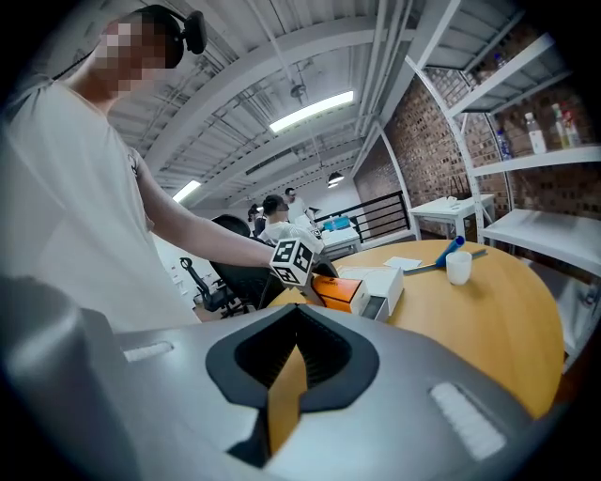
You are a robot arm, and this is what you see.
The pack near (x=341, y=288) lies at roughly 257 mm from the camera.
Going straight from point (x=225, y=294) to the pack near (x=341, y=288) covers 1851 mm.
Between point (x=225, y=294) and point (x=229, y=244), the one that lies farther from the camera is point (x=225, y=294).
